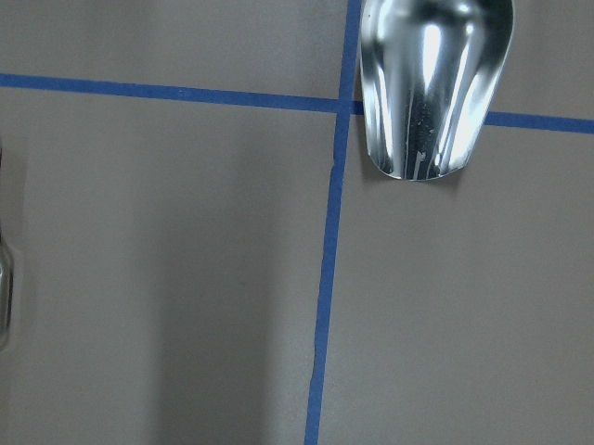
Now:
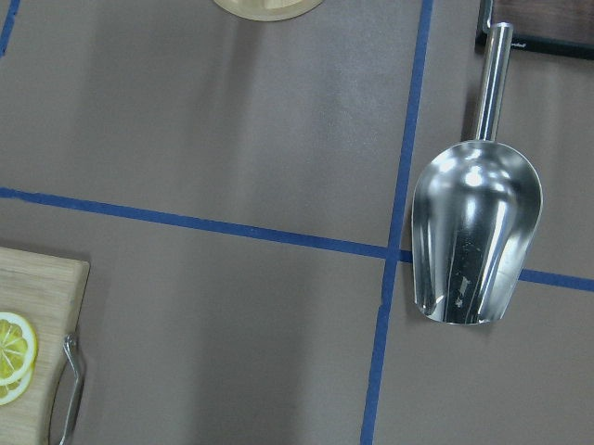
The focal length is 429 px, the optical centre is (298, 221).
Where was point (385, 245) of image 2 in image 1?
[336, 96]
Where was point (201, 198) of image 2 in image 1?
[118, 58]
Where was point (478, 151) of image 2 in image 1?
out of view
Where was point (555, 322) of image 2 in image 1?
[532, 170]
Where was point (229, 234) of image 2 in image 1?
[154, 98]
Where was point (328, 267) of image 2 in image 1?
[270, 128]
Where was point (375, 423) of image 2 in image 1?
[332, 294]
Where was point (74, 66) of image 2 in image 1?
out of view
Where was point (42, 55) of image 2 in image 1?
out of view
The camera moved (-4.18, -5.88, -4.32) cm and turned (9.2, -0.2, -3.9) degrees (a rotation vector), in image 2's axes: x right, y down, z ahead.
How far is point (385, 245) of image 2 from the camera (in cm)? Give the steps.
Same point in image 1: (336, 96)
Lens distortion: small
Without the rotation = (336, 96) rotated by (-9.2, 0.2, 3.9) degrees = (342, 171)
Parallax in y = 171 - 245 = -74 px
Pixels from centre = 171 - 221 = -50 px
Depth = (focal length * move down - pixels from centre * move ahead) / parallax = (429 * (-5.88) - (-50) * (-4.32)) / (-74) = (-2522.52 - 216) / (-74) = -2738.52 / (-74) = 37.0 cm
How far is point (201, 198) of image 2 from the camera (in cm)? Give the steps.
Same point in image 1: (118, 58)
Lens distortion: small
Without the rotation = (118, 58) rotated by (-9.2, 0.2, 3.9) degrees = (137, 122)
Parallax in y = 122 - 198 = -76 px
Pixels from centre = 122 - 221 = -99 px
Depth = (focal length * move down - pixels from centre * move ahead) / parallax = (429 * (-5.88) - (-99) * (-4.32)) / (-76) = (-2522.52 - 427.68) / (-76) = -2950.2 / (-76) = 38.8 cm
